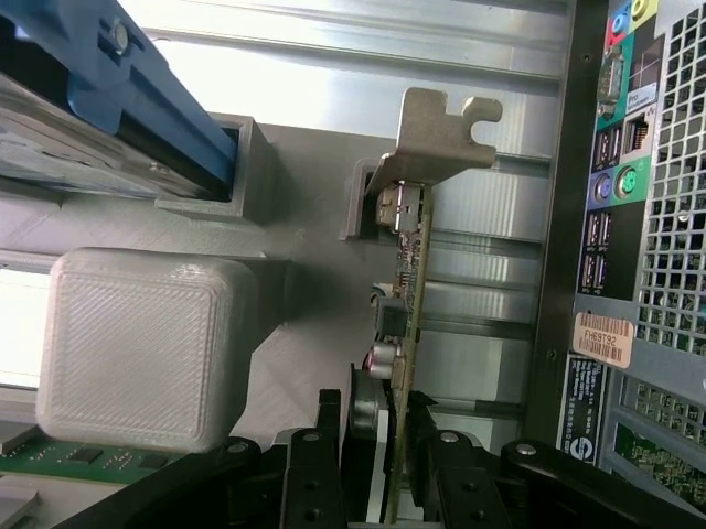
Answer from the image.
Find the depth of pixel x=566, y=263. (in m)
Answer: 0.19 m
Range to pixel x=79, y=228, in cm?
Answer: 20 cm
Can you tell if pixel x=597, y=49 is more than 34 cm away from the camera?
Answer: No
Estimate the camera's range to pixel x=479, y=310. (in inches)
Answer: 8 in
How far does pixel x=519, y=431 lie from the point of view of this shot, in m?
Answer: 0.21 m
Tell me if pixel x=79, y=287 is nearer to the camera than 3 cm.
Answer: No
